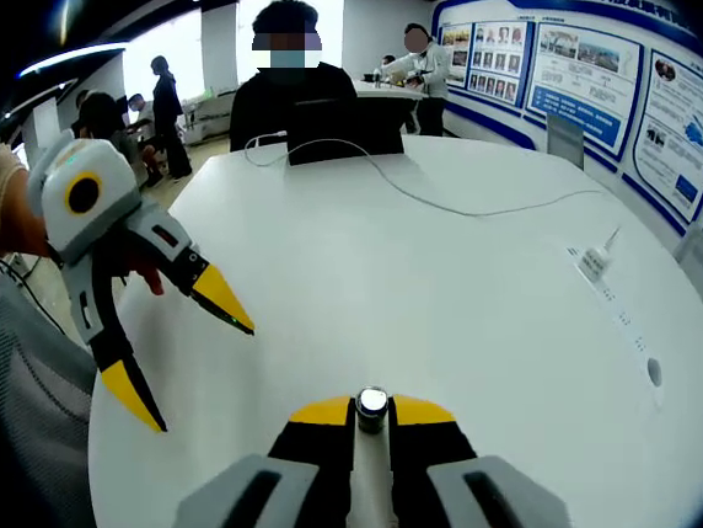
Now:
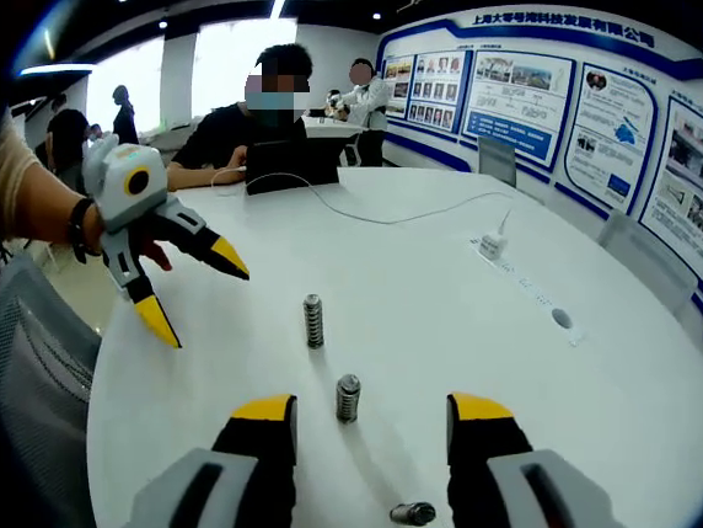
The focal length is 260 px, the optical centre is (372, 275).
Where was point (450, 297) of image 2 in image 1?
[553, 343]
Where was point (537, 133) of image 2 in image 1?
[606, 117]
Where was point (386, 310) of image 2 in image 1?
[475, 369]
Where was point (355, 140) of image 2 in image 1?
[415, 107]
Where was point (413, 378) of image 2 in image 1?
hidden
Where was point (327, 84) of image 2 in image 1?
[381, 49]
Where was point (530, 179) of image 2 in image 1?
[597, 165]
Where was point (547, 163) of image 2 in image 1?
[615, 150]
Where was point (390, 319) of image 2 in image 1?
[479, 384]
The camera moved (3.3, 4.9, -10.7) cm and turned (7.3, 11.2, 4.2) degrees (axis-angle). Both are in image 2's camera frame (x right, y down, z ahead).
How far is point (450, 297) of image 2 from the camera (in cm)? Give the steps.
Same point in image 1: (553, 343)
Lens distortion: too large to triangulate
Depth: about 31.6 cm
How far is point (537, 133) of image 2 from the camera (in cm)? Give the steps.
Same point in image 1: (606, 117)
Lens distortion: too large to triangulate
Depth: about 161.9 cm
